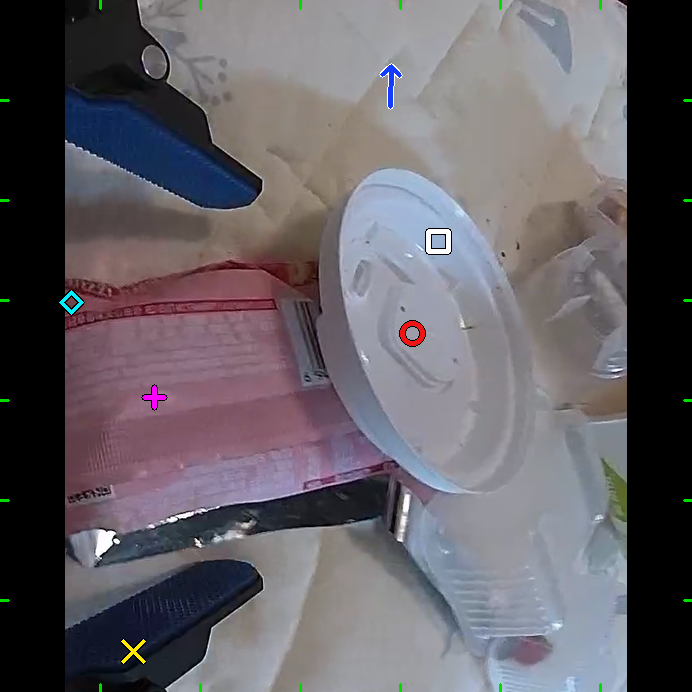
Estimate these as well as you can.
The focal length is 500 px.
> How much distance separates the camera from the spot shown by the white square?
14.5 cm.
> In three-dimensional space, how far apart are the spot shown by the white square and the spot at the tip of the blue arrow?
7.6 cm.
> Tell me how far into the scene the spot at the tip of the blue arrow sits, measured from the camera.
16.3 cm.
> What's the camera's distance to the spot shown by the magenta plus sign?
9.2 cm.
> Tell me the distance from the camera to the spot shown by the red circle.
12.8 cm.
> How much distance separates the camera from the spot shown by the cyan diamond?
9.1 cm.
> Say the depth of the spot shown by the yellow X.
6.7 cm.
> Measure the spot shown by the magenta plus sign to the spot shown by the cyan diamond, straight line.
2.7 cm.
